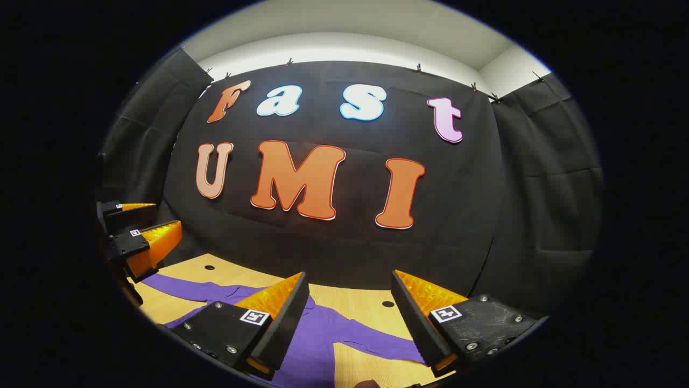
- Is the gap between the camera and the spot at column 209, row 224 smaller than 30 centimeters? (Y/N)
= N
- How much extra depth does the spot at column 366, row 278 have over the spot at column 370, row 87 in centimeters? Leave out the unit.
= 11.5
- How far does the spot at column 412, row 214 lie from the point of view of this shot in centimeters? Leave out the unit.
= 66.1
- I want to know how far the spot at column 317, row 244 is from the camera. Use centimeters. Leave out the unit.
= 68.8
